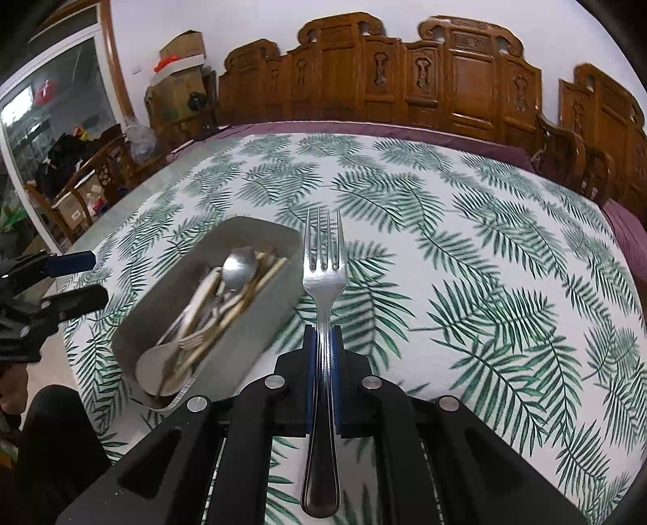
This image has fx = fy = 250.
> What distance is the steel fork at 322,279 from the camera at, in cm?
About 14.7 centimetres.
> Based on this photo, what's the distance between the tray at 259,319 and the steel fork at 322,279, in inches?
About 3.1 inches.
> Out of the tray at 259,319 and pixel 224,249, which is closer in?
The tray at 259,319.
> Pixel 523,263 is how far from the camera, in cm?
About 23.7 centimetres.
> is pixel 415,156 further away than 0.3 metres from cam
Yes.
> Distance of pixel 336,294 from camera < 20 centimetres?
Yes.
